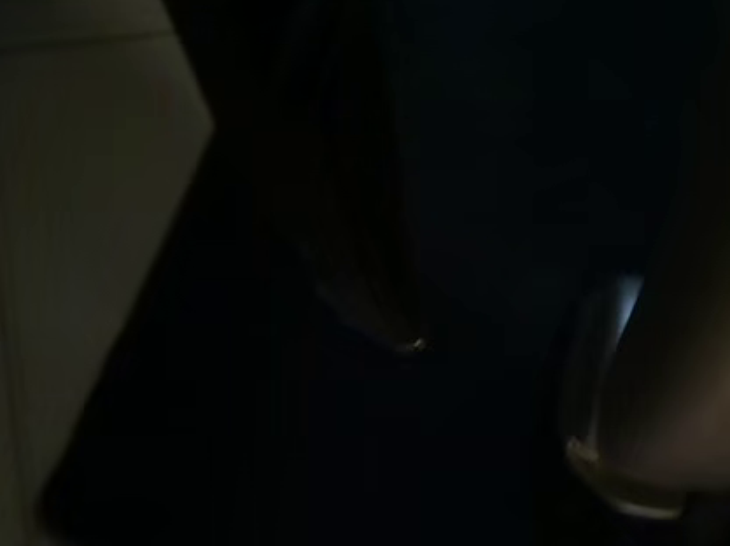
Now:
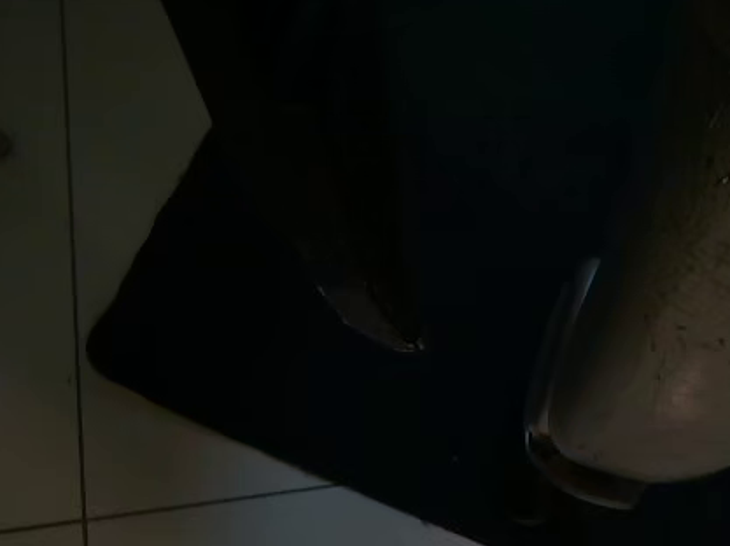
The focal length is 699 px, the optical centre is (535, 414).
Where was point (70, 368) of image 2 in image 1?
[20, 533]
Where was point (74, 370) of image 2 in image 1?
[24, 534]
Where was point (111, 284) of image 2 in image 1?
[59, 435]
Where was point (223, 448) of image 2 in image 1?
out of view
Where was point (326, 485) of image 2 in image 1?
out of view
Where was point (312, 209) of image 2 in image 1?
on the gripper
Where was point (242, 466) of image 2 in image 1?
out of view
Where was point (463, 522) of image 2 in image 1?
out of view
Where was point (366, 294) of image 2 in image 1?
on the gripper
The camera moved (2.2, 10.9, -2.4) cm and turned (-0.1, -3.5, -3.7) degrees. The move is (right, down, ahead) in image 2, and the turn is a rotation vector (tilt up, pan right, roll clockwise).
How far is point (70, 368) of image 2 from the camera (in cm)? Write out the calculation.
Same point in image 1: (20, 533)
Lens distortion: too large to triangulate
Depth ≈ 60.7 cm
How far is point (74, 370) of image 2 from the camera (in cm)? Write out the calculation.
Same point in image 1: (24, 534)
Lens distortion: too large to triangulate
Depth ≈ 60.7 cm
